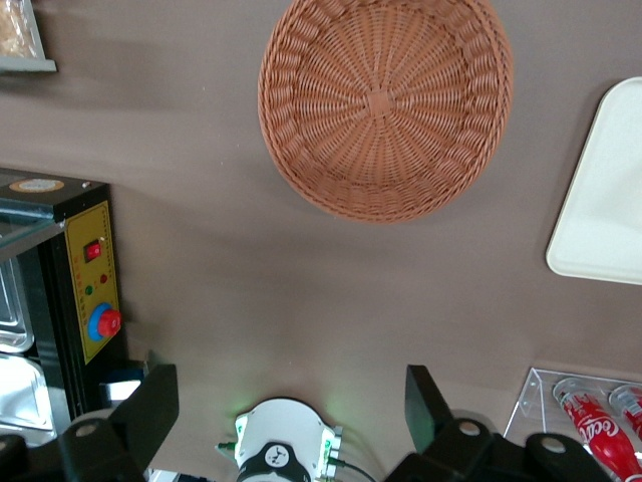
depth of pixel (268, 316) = 0.646 meters.
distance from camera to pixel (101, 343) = 0.599 meters.
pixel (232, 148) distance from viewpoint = 0.541 meters.
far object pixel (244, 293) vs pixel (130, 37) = Pixel (244, 293).
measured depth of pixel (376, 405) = 0.701 meters.
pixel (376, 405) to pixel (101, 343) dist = 0.471 meters.
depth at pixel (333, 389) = 0.695 meters.
